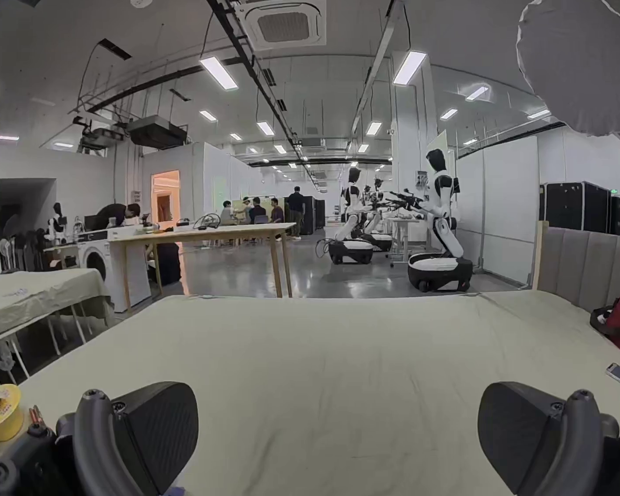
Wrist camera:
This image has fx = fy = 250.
Of point [164, 179] and point [314, 430], the more distant from the viewpoint is point [164, 179].
Point [449, 78] has a depth from the camera of seventeen feet.
Of the two, point [367, 261] and point [467, 80], the farther is point [467, 80].
Between point [274, 345] and point [162, 246], the nearer to the camera turns out to be point [274, 345].
Measured in 3D, the distance from point [467, 80] to point [449, 78] is two feet.
